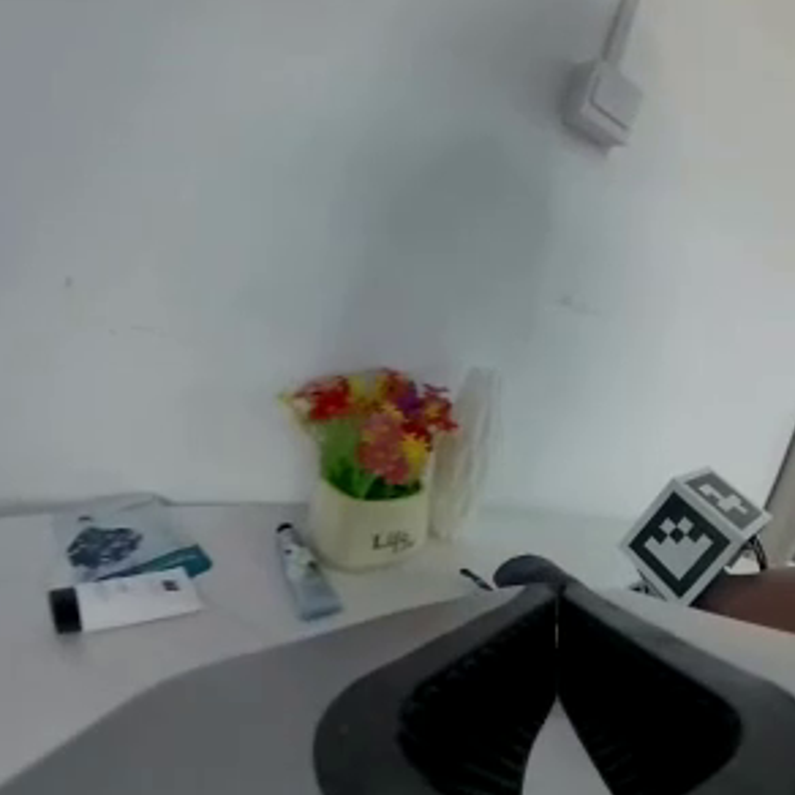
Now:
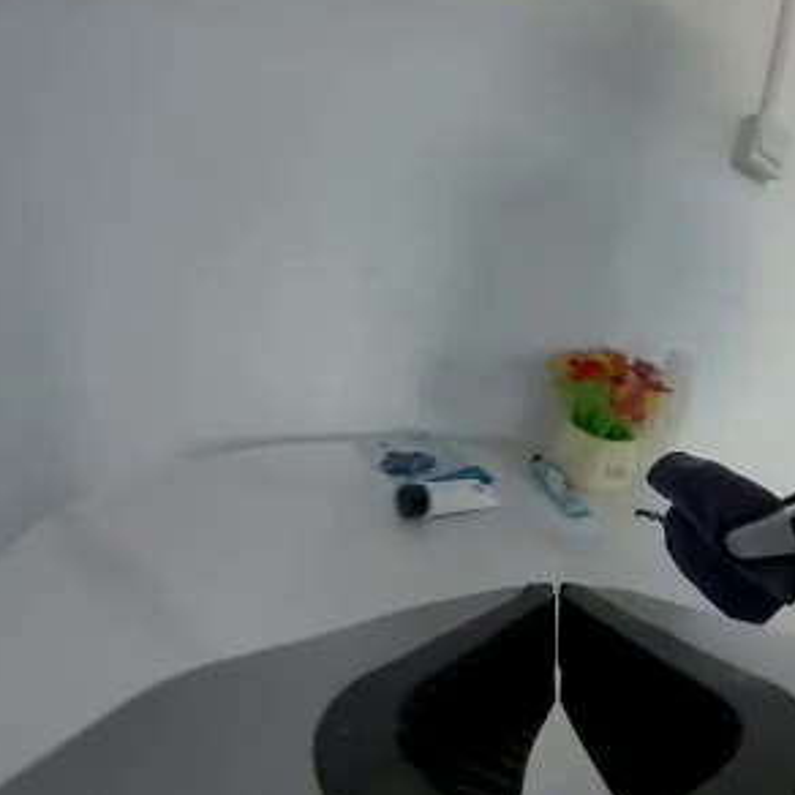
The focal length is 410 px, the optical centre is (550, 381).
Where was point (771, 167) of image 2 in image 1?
[614, 128]
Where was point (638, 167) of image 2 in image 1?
[418, 124]
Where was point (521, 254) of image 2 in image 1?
[245, 247]
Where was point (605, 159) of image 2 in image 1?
[368, 113]
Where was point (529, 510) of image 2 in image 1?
[253, 609]
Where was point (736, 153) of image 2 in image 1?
[564, 110]
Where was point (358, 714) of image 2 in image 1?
on the gripper
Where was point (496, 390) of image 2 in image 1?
[233, 436]
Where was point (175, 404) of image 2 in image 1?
out of view
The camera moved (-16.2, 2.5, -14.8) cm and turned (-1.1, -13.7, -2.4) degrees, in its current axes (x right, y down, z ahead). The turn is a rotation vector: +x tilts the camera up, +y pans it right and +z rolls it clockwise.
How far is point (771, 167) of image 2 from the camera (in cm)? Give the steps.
In image 1: (614, 128)
Lens distortion: too large to triangulate
Depth ~ 58.4 cm
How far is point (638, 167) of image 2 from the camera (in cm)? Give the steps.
In image 1: (418, 124)
Lens distortion: too large to triangulate
Depth ~ 55.0 cm
